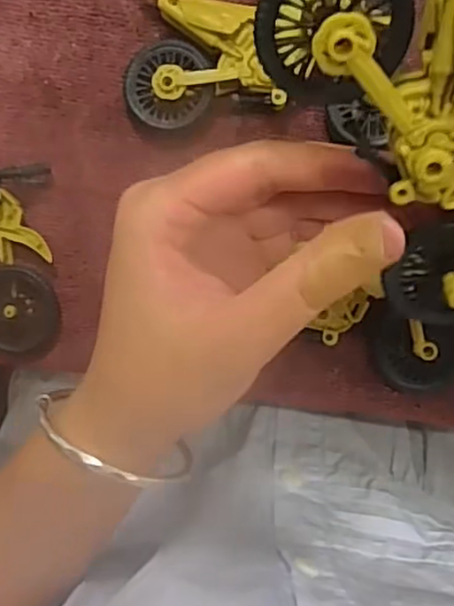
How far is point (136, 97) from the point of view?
0.272 metres

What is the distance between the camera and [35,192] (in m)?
0.286

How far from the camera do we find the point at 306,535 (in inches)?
12.77

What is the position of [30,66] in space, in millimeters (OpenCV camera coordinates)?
(-86, -104, 281)

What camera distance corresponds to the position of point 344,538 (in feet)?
1.070

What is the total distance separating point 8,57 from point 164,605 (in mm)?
229

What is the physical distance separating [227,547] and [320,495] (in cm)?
8.0

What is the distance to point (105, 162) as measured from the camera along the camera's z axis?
0.285m

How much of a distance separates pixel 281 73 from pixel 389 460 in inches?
10.26

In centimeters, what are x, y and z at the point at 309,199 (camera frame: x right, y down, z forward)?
(2.7, -3.5, 22.4)

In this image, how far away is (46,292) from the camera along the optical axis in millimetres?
281

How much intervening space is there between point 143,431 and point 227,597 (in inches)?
3.13

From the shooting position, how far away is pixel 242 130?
0.281 meters

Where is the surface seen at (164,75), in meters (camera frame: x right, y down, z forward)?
(-0.026, -0.093, 0.263)

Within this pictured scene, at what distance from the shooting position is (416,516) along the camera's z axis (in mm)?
351

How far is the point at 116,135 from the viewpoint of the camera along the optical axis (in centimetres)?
28.4
